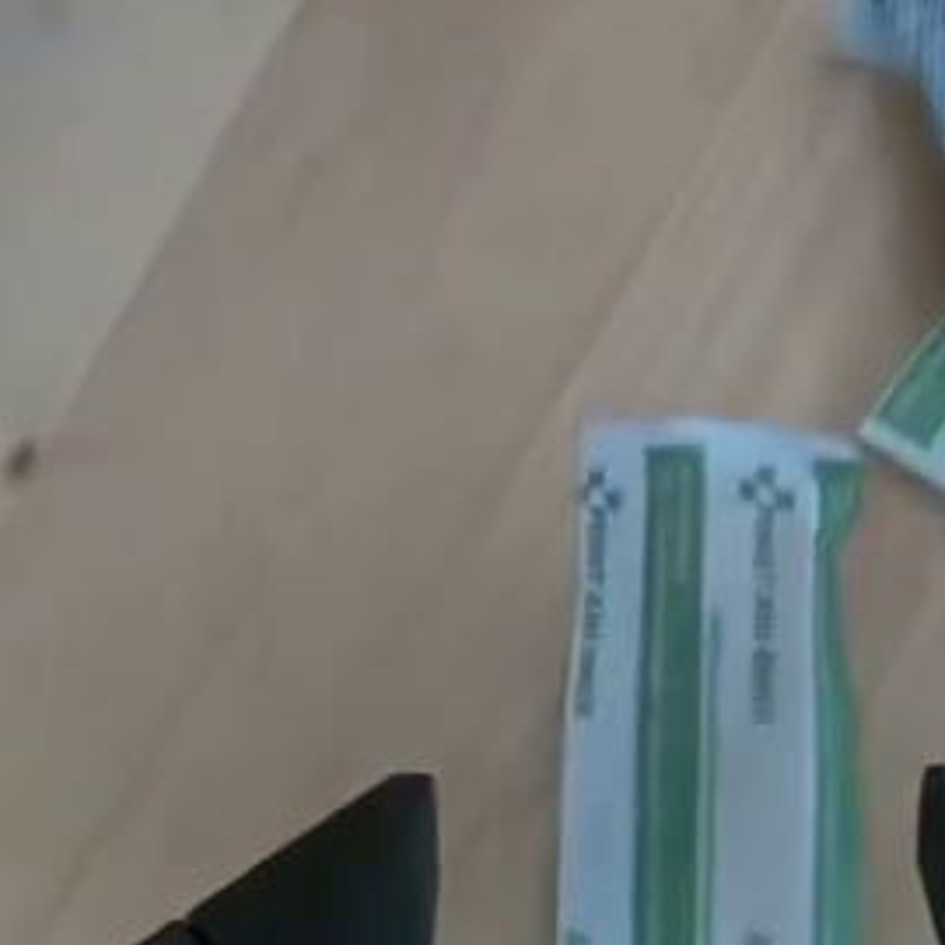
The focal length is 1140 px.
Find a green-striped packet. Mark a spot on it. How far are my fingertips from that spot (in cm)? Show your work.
Where the fingertips would meet: at (670, 808), depth ≈ 11.0 cm
Green-striped packet: at (708, 880), depth ≈ 12.7 cm
Ahead = object depth - fingertip depth = 12.7 - 11.0 = 1.7 cm
Right of the fingertips ≈ 0.6 cm
Down from the fingertips ≈ 1.1 cm
Straight-line distance = √(ahead² + right² + down²) = √(1.7² + 0.6² + 1.1²) = 2.1 cm
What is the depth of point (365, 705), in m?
0.126
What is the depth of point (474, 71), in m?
0.126
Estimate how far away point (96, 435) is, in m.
0.126
